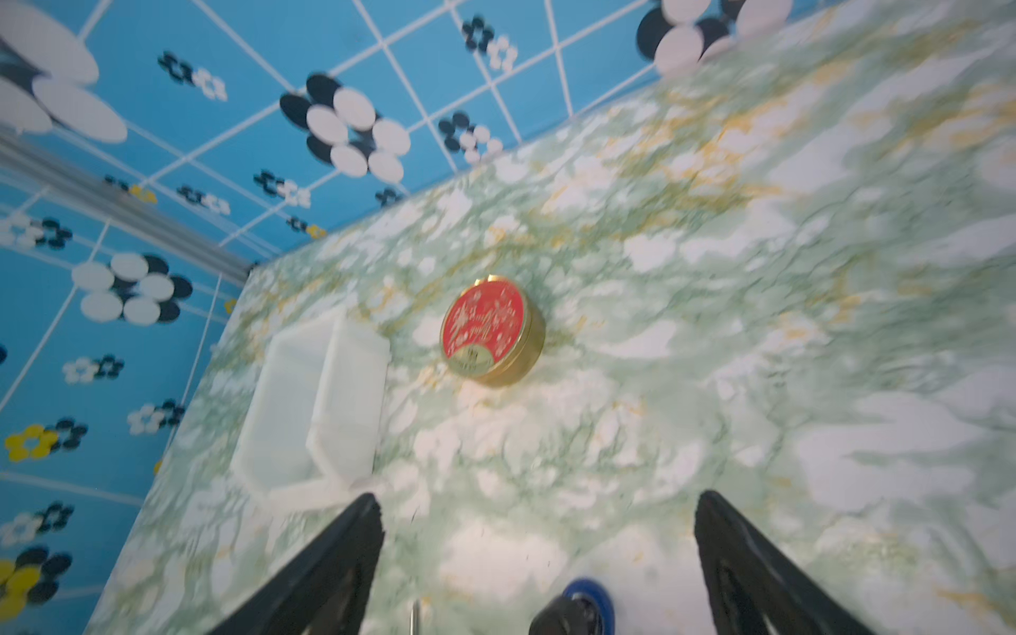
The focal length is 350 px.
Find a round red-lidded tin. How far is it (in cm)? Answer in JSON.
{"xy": [492, 329], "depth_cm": 32.1}
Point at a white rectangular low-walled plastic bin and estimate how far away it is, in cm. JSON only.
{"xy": [301, 466], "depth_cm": 40.8}
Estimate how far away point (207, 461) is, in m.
0.490
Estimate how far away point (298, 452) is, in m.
0.413
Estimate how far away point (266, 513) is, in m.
0.399
